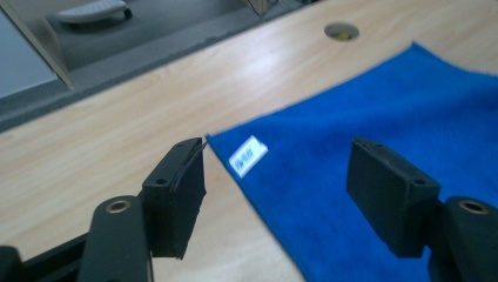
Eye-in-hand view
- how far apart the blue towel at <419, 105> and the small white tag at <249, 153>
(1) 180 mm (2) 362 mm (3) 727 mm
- 1
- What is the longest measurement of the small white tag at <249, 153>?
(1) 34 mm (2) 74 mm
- 1
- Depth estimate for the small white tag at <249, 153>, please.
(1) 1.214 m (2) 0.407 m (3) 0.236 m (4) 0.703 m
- 3
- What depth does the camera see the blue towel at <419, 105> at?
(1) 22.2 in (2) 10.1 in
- 2
